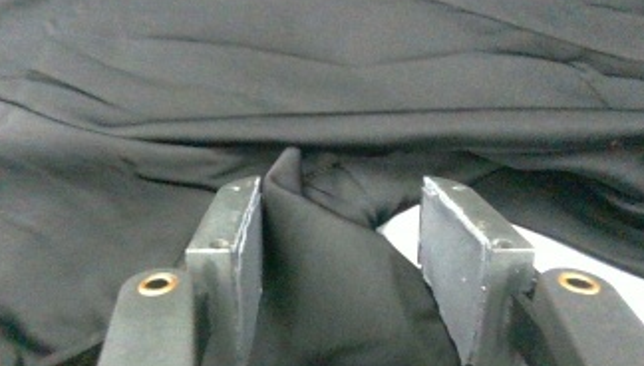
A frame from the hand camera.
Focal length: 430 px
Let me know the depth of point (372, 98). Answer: 152 millimetres
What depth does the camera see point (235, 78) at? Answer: 164 millimetres
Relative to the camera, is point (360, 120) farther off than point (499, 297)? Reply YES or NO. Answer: YES
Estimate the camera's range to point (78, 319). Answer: 123 millimetres
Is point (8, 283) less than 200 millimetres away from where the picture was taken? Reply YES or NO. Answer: YES
